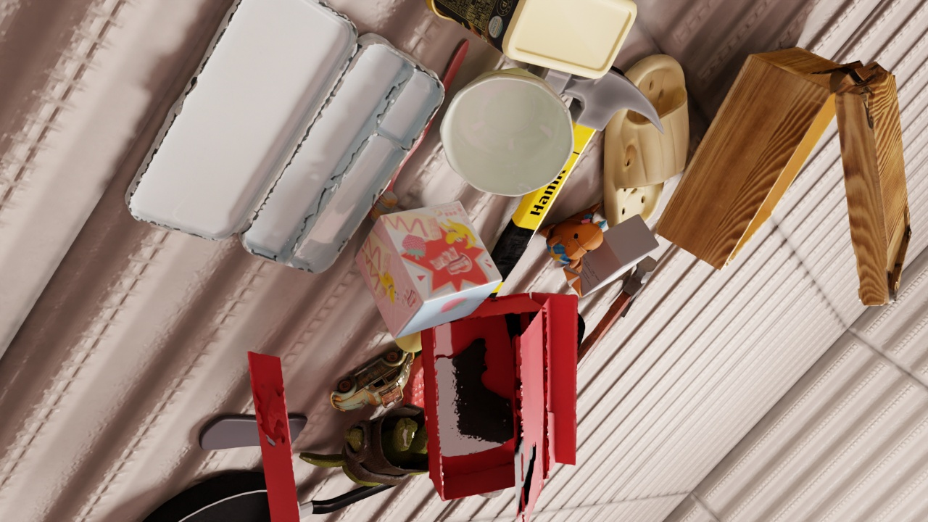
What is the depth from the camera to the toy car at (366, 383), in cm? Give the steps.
Edges: (331, 405), (414, 357)
Real span across the line of sight ≈ 11.1 cm
Apparent span = √((414 − 331)² + (405 − 357)²) = 96 px
Focal length ≈ 670 px
Distance from the camera = focal length × real span / apparent span = 670 × 11.1 / 96 = 77.5 cm
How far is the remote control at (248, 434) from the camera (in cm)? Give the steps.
Edges: (199, 434), (305, 424)
Real span across the line of sight ≈ 11.5 cm
Apparent span = √((305 − 199)² + (434 − 424)²) = 106 px
Distance from the camera = focal length × real span / apparent span = 670 × 11.5 / 106 = 72.7 cm
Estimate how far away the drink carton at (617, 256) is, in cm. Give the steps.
Edges: (569, 285), (648, 226)
Real span across the line of sight ≈ 12.5 cm
Apparent span = √((648 − 569)² + (285 − 226)²) = 99 px
Distance from the camera = focal length × real span / apparent span = 670 × 12.5 / 99 = 84.6 cm
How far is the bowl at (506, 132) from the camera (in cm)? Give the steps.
Edges: (440, 133), (573, 134)
Real span across the line of sight ≈ 12.0 cm
Apparent span = √((573 − 440)² + (134 − 133)²) = 133 px
Distance from the camera = focal length × real span / apparent span = 670 × 12.0 / 133 = 60.5 cm
